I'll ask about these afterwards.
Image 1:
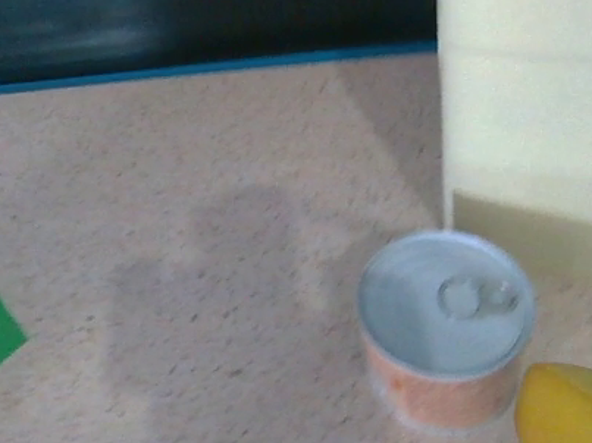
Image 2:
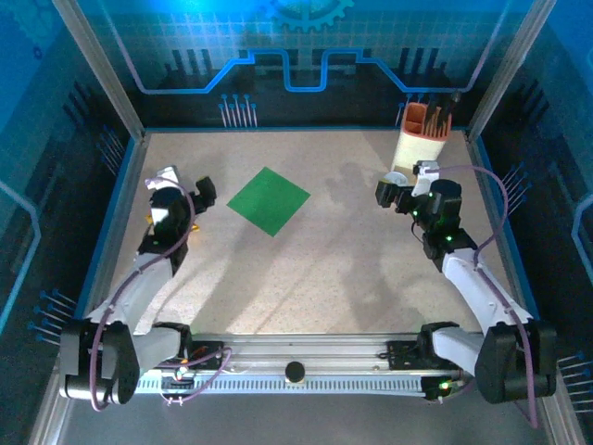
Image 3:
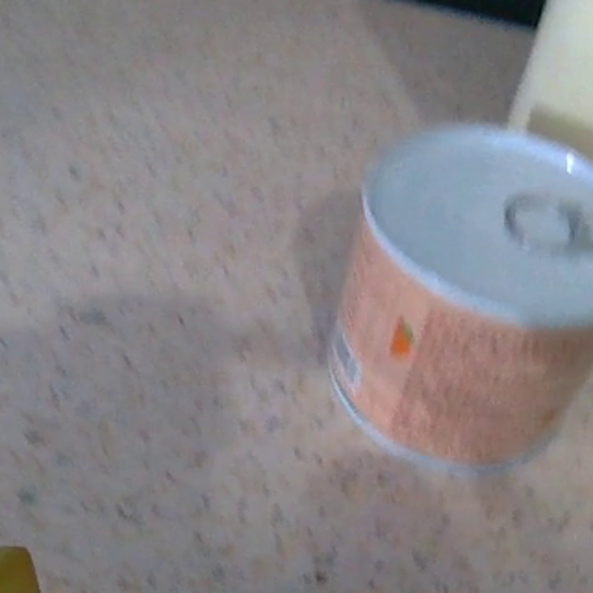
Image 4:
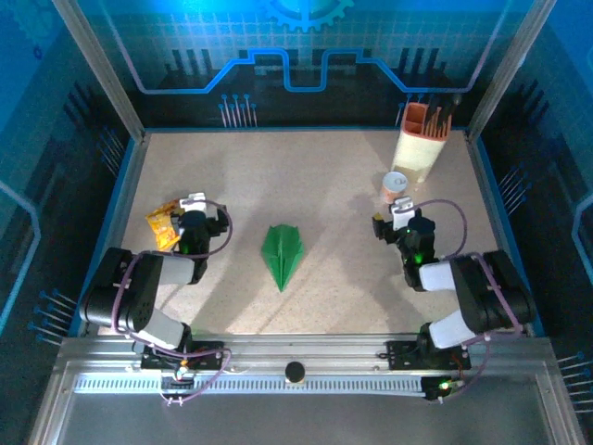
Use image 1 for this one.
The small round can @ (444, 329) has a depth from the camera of two hundred forty-eight millimetres.
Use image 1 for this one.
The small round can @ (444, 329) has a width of seventy millimetres.
